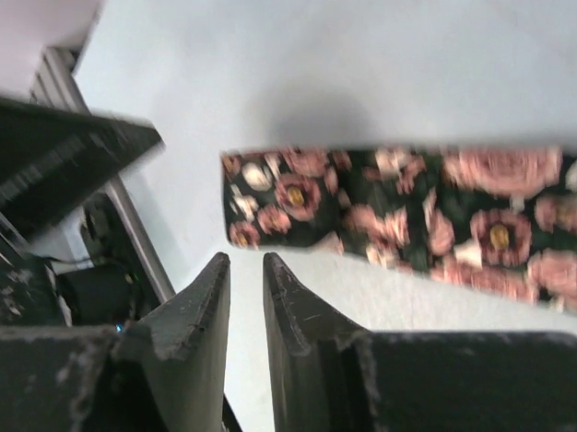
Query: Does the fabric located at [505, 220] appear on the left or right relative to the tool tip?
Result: right
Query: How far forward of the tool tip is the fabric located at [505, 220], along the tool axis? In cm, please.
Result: It's 2.5 cm.
